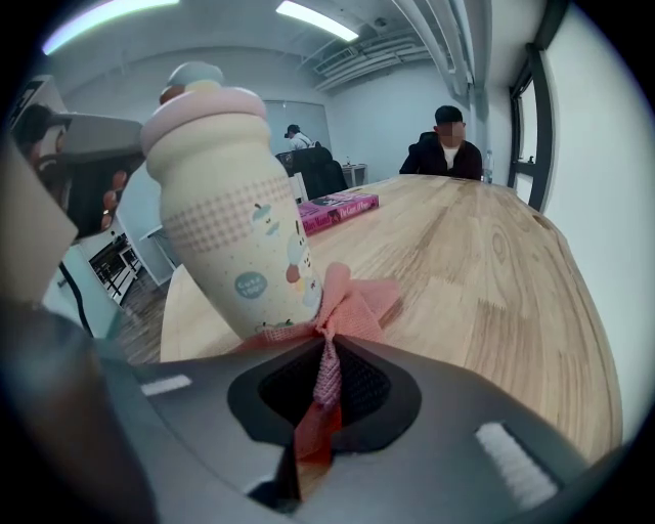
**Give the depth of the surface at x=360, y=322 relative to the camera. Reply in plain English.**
Depth: 4.5 inches.

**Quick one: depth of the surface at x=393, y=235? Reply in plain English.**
The depth is 9.7 inches.

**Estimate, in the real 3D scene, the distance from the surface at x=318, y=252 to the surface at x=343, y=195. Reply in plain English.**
About 10.3 inches.

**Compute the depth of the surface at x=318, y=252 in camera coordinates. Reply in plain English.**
Roughly 9.4 inches from the viewpoint.

